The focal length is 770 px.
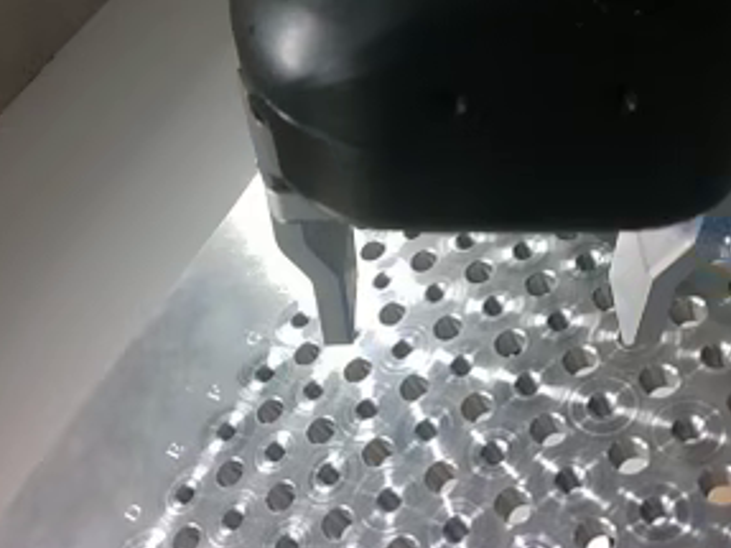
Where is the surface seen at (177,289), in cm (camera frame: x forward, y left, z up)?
(27.7, 6.6, -0.5)

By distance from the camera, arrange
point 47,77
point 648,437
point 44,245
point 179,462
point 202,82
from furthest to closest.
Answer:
point 47,77
point 202,82
point 44,245
point 179,462
point 648,437

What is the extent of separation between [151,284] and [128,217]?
24.3 centimetres

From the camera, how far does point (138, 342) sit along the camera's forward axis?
26.9 cm

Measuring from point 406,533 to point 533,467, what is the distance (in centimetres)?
3.4

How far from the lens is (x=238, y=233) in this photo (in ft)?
0.93

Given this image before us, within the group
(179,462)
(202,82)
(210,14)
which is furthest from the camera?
(210,14)

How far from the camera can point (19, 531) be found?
0.24 meters

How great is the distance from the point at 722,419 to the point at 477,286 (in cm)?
7.7

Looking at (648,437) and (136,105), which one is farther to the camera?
(136,105)

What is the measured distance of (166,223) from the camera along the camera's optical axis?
161.0cm

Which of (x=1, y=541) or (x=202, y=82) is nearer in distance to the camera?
(x=1, y=541)

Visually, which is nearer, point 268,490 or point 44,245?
point 268,490

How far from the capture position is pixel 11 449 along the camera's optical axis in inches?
54.61

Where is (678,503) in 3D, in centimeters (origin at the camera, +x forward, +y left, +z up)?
(15.7, -6.6, -4.8)

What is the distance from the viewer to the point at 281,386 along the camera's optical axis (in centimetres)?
22.7

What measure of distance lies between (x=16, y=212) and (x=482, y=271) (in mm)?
1899

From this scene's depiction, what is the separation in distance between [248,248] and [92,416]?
0.243 ft

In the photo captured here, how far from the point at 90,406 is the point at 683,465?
0.18m

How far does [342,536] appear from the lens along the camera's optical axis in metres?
0.19

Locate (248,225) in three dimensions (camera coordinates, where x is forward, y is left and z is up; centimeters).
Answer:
(28.3, 4.2, 1.7)

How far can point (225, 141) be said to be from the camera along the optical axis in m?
1.71

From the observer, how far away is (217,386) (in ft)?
0.78
